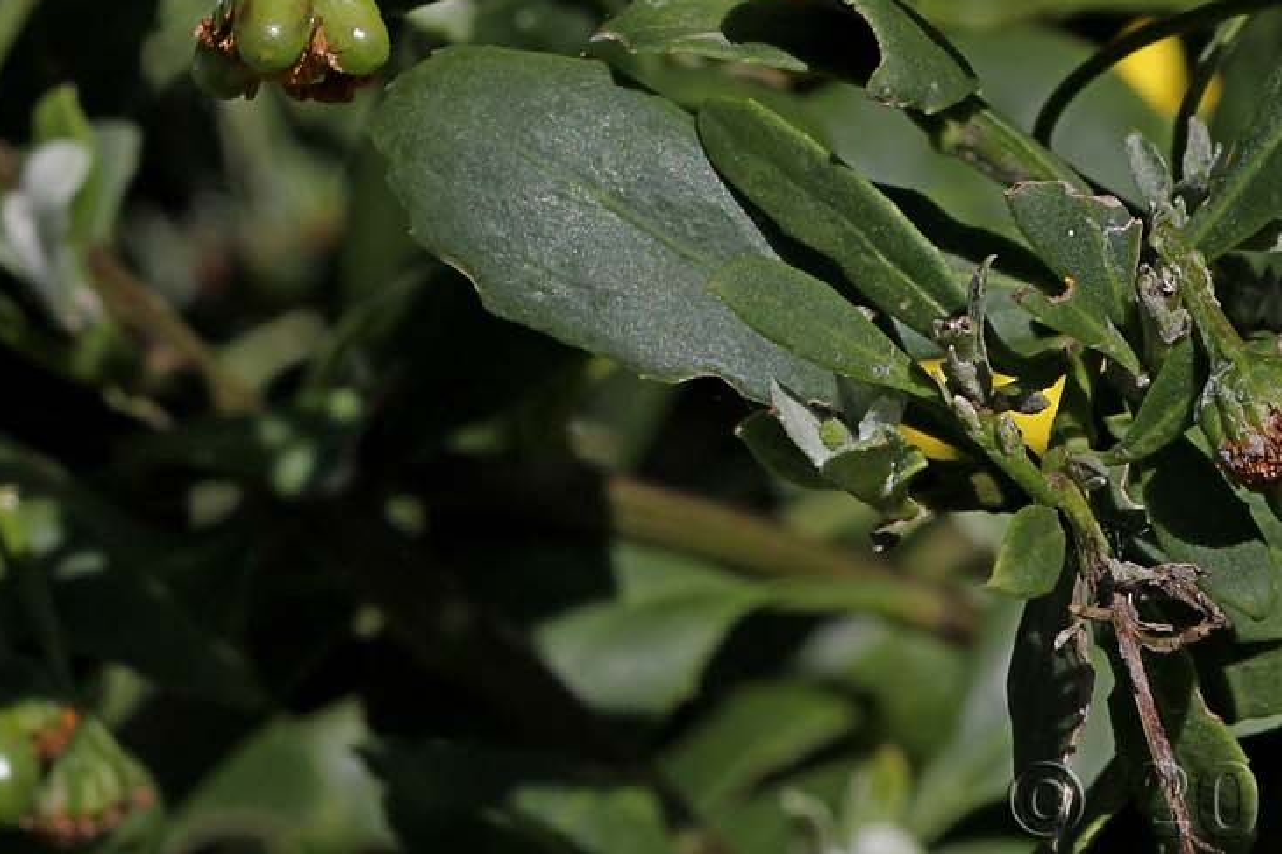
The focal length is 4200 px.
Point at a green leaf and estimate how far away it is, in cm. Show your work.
Location: (579, 214)
Edges: (405, 78), (832, 398)
Size in pixels = √((832 - 405)² + (398 - 78)²) = 534 px
True size ≈ 3.5 cm
Depth = focal length · true size / size in pixels = 4200 · 3.5 / 534 = 27.5 cm
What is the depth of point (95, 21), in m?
0.37
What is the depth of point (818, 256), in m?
0.28
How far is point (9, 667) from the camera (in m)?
0.33
